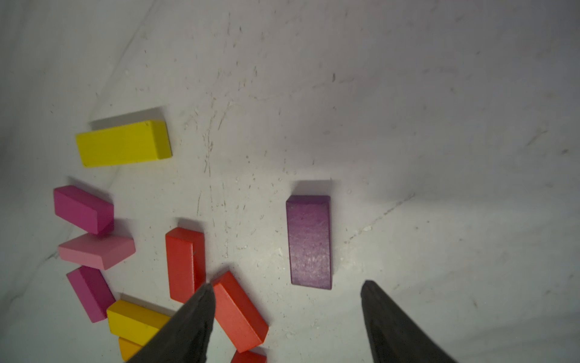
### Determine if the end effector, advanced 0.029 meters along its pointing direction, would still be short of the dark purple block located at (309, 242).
yes

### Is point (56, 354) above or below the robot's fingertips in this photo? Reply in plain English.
In the photo, point (56, 354) is below the robot's fingertips.

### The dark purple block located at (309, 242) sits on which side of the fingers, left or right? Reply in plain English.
I'd say right.

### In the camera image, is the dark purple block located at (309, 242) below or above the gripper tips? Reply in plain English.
In the camera image, the dark purple block located at (309, 242) is above the gripper tips.

